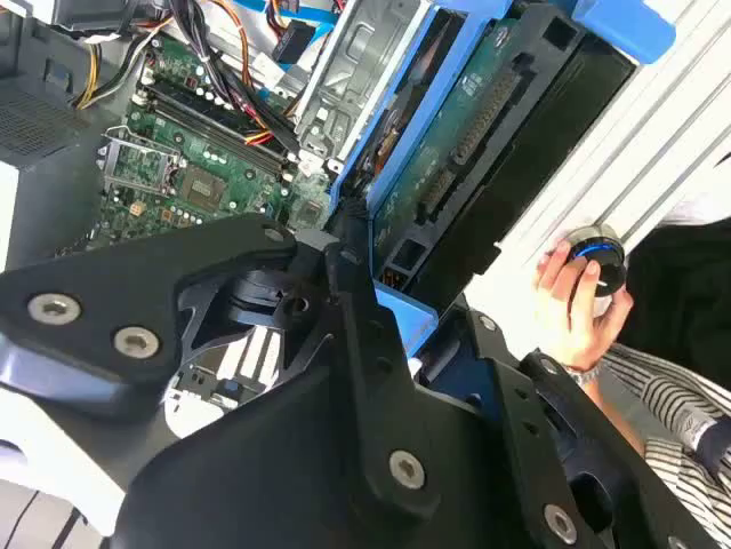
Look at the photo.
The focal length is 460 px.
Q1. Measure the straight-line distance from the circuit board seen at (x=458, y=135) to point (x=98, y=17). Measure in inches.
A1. 12.1

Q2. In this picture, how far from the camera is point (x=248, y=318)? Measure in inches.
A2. 4.3

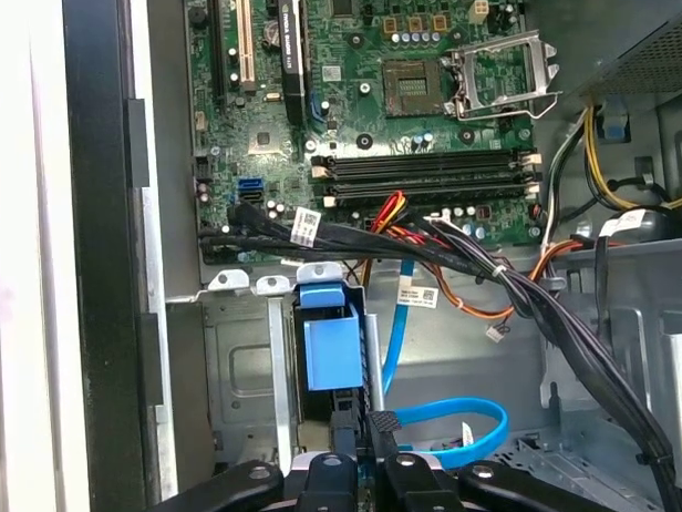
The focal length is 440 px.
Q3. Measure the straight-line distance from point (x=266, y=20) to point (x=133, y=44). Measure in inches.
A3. 7.2

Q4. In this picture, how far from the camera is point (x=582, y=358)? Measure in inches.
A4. 8.3

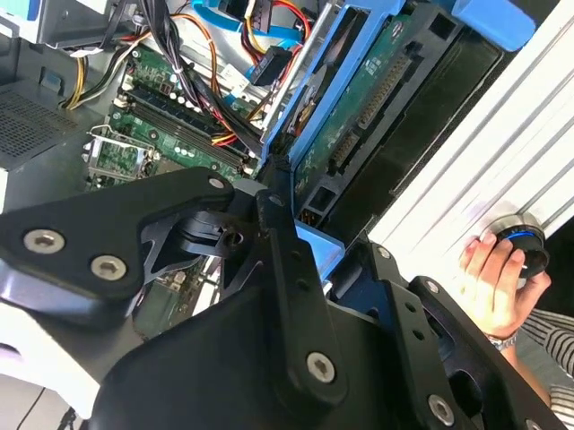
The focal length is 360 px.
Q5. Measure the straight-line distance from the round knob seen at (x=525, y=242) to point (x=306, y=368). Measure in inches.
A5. 17.6

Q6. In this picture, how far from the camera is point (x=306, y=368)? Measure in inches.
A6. 2.4

